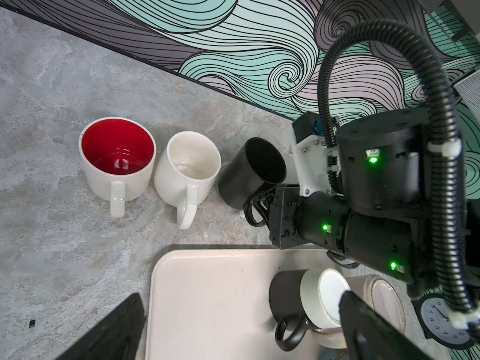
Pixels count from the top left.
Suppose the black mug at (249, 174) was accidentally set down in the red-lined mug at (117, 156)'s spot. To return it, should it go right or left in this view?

right

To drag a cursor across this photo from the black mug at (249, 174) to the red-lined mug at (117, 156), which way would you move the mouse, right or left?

left

